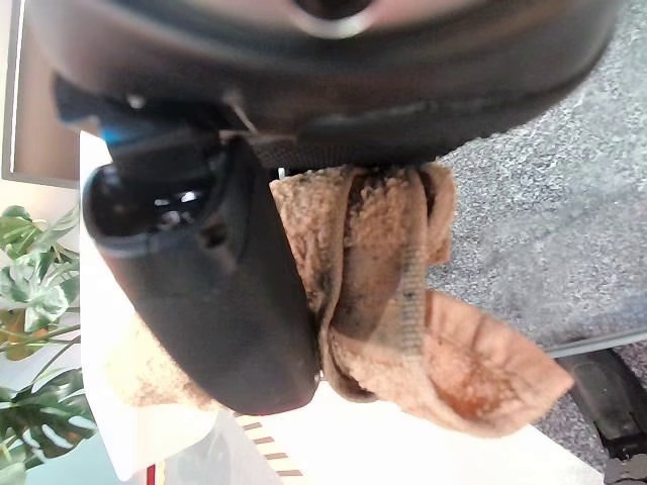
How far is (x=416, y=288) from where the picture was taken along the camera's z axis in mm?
68

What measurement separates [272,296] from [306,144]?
0.033m

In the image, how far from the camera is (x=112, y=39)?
4.1 centimetres

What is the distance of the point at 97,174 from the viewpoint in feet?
0.183

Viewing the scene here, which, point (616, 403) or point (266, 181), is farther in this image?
point (616, 403)

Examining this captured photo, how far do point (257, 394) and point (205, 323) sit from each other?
0.086 feet

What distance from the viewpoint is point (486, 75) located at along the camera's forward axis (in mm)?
46

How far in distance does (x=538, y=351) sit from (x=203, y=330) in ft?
0.267

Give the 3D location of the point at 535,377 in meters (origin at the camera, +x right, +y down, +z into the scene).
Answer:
(0.052, 0.031, 0.075)

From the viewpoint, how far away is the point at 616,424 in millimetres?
330

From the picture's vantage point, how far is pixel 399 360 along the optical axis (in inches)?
2.72

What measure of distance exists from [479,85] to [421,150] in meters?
0.018

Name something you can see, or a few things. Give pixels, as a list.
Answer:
- potted plant [31,334]

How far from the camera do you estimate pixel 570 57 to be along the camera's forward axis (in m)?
0.045

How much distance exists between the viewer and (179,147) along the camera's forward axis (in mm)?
50

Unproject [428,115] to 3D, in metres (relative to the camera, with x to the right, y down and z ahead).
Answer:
(0.018, -0.023, 0.052)

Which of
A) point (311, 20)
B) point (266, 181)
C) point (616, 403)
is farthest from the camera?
point (616, 403)

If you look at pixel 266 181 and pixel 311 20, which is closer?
pixel 311 20
